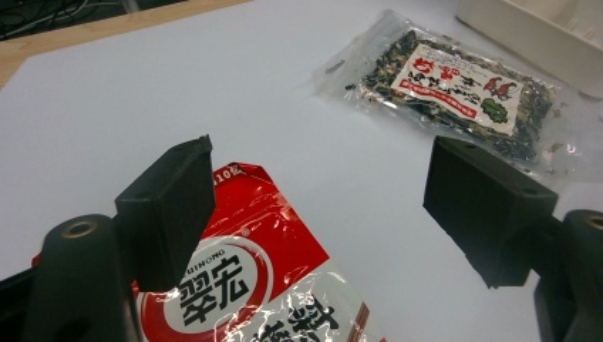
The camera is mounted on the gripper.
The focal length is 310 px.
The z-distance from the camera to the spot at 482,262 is 0.08 m.
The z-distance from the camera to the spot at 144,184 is 0.08 m.
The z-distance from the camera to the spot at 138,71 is 0.31 m.
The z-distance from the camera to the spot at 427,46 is 0.36 m.
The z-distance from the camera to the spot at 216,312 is 0.19 m.
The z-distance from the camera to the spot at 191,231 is 0.09 m.
